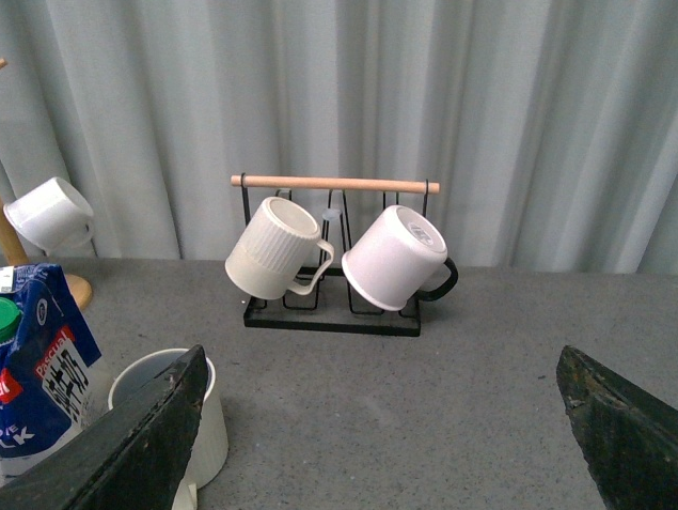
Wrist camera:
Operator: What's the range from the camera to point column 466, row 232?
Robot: About 68.7 cm.
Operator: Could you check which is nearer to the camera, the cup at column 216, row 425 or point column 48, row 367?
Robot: Point column 48, row 367.
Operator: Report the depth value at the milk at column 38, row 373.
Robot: About 25.6 cm.
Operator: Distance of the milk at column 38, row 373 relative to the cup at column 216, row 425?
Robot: About 14.6 cm.
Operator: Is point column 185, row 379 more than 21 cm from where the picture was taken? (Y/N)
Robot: N.
